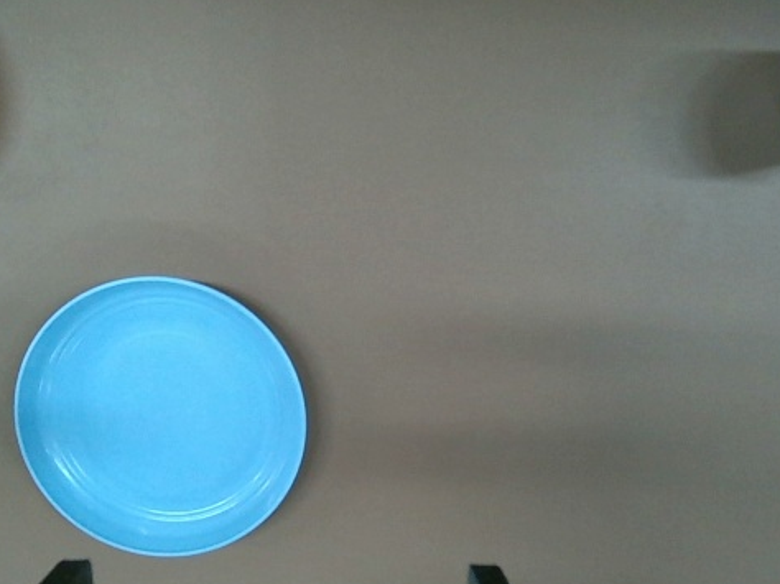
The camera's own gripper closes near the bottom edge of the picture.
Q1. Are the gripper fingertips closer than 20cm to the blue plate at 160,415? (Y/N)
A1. N

